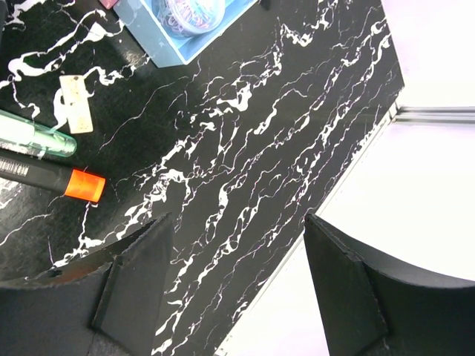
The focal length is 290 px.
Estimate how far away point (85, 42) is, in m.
0.28
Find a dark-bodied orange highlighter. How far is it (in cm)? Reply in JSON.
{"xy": [71, 182], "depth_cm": 28.7}
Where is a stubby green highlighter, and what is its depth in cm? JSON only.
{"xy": [20, 131], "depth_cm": 25.8}
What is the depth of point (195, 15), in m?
0.29
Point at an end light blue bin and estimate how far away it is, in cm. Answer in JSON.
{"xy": [168, 51], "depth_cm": 27.7}
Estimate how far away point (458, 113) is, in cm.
58.6
